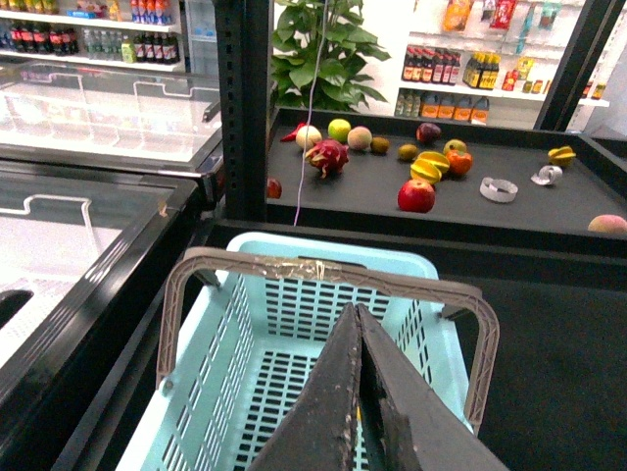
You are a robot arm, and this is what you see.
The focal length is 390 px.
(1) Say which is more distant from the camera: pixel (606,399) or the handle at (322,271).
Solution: Pixel (606,399).
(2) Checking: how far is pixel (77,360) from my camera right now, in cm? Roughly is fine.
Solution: Around 43 cm.
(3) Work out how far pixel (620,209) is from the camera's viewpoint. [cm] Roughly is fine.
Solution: Around 118 cm.
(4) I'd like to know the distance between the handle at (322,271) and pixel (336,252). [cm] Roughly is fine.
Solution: Around 24 cm.
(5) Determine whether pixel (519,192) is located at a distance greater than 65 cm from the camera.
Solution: Yes.
